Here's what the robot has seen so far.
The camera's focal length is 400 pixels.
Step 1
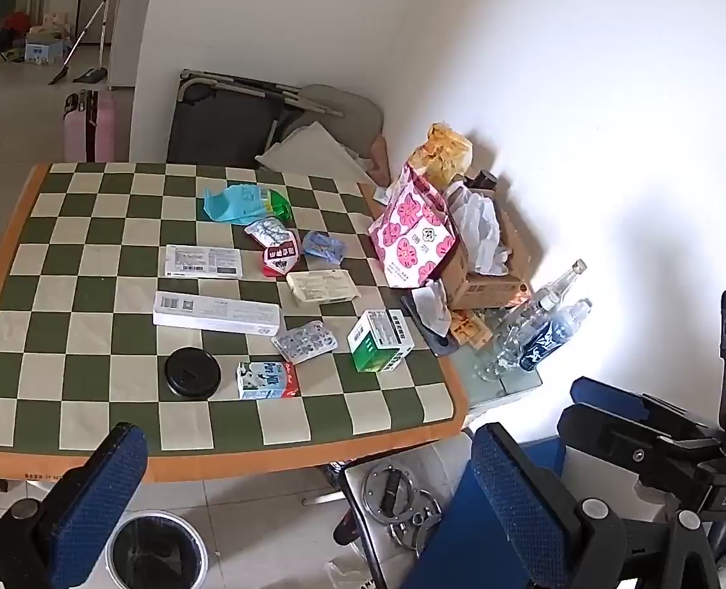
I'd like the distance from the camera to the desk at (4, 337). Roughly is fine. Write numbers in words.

Forty-two centimetres.

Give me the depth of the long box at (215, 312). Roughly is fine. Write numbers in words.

Sixty centimetres.

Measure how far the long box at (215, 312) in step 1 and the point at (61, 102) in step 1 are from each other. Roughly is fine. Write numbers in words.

Two hundred sixty-three centimetres.

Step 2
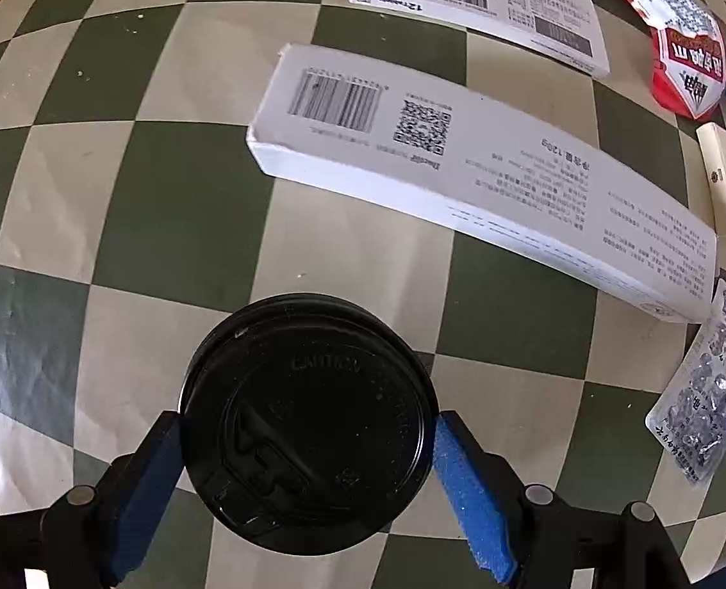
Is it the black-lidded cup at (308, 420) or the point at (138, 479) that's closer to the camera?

The point at (138, 479).

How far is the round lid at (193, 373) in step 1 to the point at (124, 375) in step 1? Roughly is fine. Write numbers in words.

Eleven centimetres.

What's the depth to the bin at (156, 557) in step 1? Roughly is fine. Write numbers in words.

Seventy-six centimetres.

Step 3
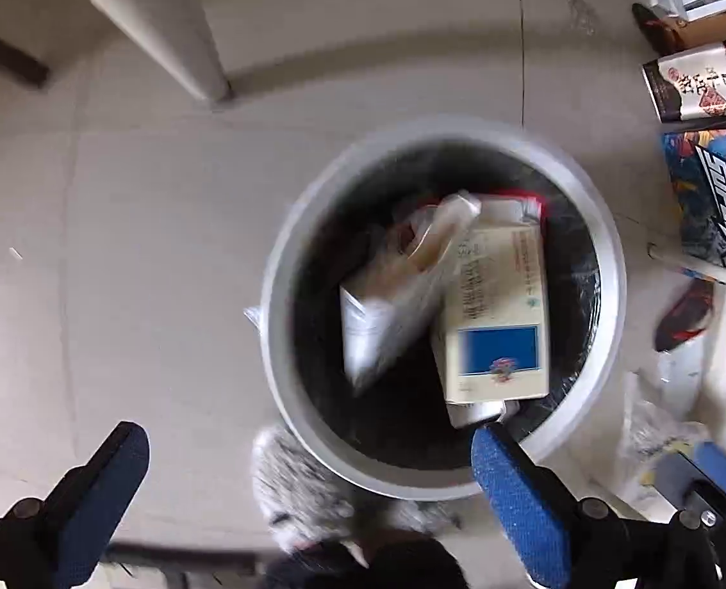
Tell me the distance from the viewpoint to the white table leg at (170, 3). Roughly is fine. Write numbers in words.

Seventeen centimetres.

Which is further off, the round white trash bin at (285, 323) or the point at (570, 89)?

The point at (570, 89).

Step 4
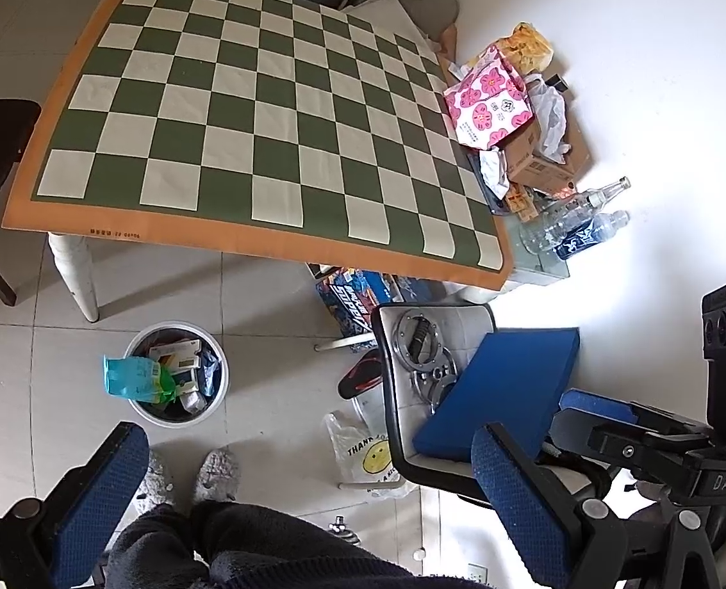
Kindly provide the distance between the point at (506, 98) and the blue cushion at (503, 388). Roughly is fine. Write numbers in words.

Sixty-six centimetres.

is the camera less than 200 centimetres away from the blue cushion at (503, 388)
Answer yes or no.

Yes.

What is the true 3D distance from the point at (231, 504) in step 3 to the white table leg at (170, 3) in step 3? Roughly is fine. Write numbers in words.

Sixty-two centimetres.

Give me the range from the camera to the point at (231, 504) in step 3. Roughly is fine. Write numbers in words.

Fifty-two centimetres.

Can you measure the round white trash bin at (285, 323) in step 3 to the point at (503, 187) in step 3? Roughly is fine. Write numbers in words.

Eighteen centimetres.

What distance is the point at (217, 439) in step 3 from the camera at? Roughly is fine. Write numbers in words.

Forty-nine centimetres.

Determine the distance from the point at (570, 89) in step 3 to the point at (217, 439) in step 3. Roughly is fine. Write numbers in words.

Seventy-four centimetres.

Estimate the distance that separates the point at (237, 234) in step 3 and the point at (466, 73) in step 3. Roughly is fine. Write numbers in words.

Thirty-seven centimetres.

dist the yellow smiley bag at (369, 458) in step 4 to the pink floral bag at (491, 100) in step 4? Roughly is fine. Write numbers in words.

One hundred seven centimetres.

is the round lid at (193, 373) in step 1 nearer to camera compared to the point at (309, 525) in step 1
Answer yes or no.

Yes.

